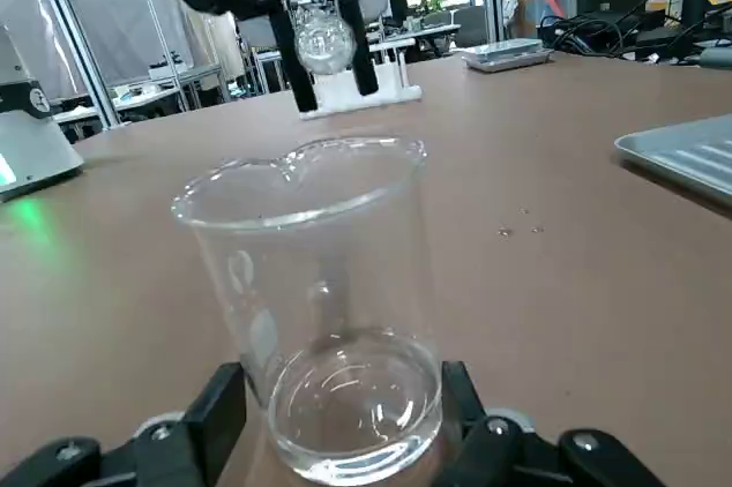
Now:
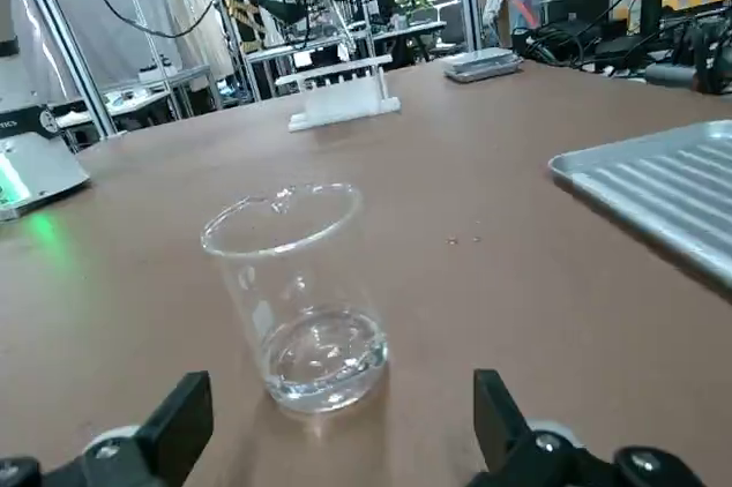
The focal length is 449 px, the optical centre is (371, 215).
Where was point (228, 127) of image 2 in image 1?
[236, 117]
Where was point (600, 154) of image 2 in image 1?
[677, 134]
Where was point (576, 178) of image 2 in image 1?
[655, 159]
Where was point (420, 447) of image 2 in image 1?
out of view
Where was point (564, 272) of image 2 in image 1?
[667, 271]
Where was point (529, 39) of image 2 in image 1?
[558, 31]
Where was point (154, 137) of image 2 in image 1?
[158, 127]
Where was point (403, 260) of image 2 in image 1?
[445, 253]
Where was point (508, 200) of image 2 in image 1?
[568, 185]
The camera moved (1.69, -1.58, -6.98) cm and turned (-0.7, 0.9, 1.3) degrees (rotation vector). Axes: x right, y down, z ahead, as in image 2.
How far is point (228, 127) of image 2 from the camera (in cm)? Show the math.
Same point in image 1: (236, 117)
Lens distortion: small
Without the rotation = (236, 117) rotated by (0.7, -0.9, -1.3) degrees = (226, 114)
Shift in y = 114 − 127 = -13 px
Pixels from centre = 114 − 215 = -101 px
Depth = (focal length × move down − pixels from centre × move ahead) ÷ shift = (449 × (-1.58) − (-101) × (-6.98)) ÷ (-13) = (-709.42 − 704.98) ÷ (-13) = -1414.4 ÷ (-13) = 108.8 cm
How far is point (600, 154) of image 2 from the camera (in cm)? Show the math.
Same point in image 1: (677, 134)
Lens distortion: small
Without the rotation = (677, 134) rotated by (0.7, -0.9, -1.3) degrees = (666, 122)
Shift in x = 666 − 600 = 66 px
Pixels from centre = 666 − 371 = 295 px
Depth = (focal length × move right − pixels from centre × move ahead) ÷ shift = (449 × 1.69 − 295 × (-6.98)) ÷ 66 = (758.81 − (-2059.1)) ÷ 66 = 2817.91 ÷ 66 = 42.7 cm
